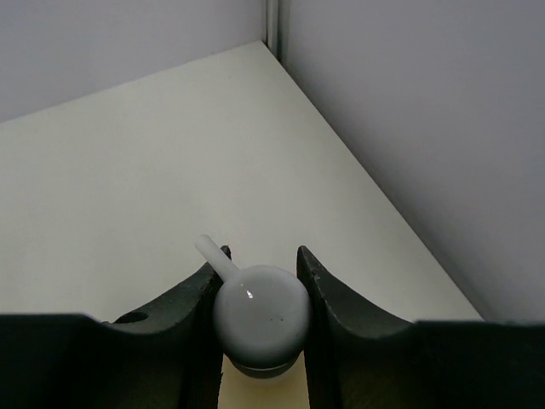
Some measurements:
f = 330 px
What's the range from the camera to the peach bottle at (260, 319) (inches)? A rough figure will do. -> 4 in
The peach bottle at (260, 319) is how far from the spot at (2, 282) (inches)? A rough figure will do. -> 14 in
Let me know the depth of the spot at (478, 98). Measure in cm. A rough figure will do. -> 26 cm
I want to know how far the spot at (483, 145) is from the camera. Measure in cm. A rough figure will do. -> 27 cm
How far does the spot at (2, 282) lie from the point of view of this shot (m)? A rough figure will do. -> 0.33 m
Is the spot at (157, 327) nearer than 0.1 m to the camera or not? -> Yes
